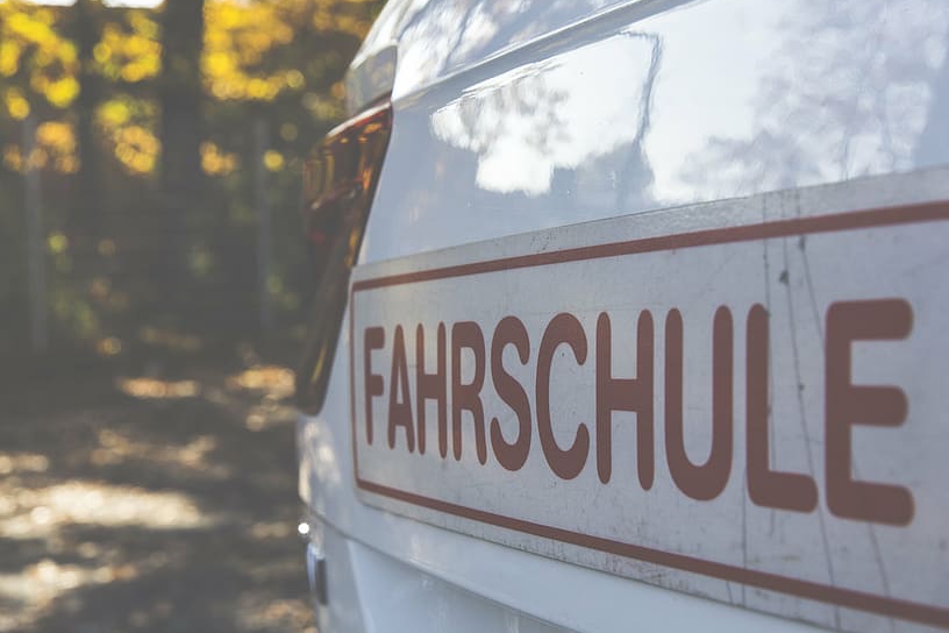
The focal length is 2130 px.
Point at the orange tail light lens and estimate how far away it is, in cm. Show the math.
Location: (337, 234)
Edges: (305, 411), (361, 113)
Size in the image = √((361 - 305)² + (411 - 113)²) = 303 px
True size ≈ 17.8 cm
Depth = focal length · true size / size in the image = 2130 · 17.8 / 303 = 125.1 cm
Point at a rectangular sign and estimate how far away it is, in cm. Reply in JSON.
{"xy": [726, 402], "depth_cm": 83.7}
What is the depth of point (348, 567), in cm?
124.6
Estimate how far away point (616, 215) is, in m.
0.909
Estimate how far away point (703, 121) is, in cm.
86.0
